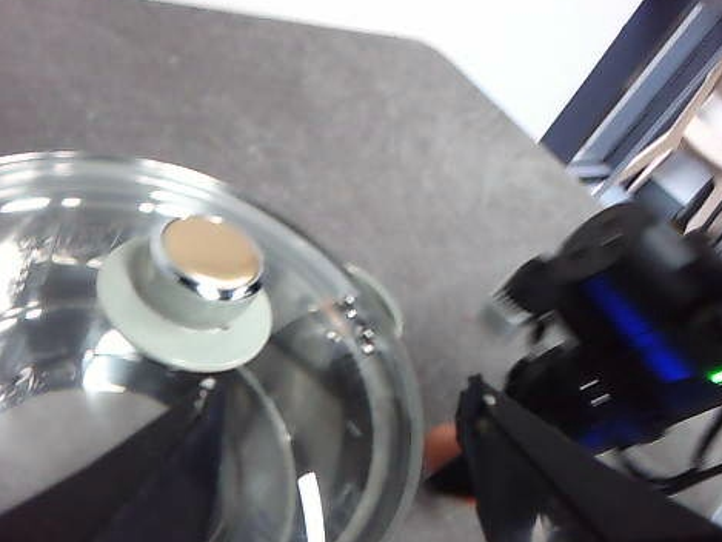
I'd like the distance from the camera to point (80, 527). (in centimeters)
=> Point (80, 527) sits 8.1cm from the camera.
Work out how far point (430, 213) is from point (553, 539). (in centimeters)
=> Between point (430, 213) and point (553, 539), the distance is 67.8cm.
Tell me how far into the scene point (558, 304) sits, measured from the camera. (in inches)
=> From the viewpoint of this photo, point (558, 304) is 14.4in away.
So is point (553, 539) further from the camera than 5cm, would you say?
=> Yes.
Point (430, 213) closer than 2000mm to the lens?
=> Yes.
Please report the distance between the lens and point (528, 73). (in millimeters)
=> From the lens, point (528, 73) is about 1472mm away.
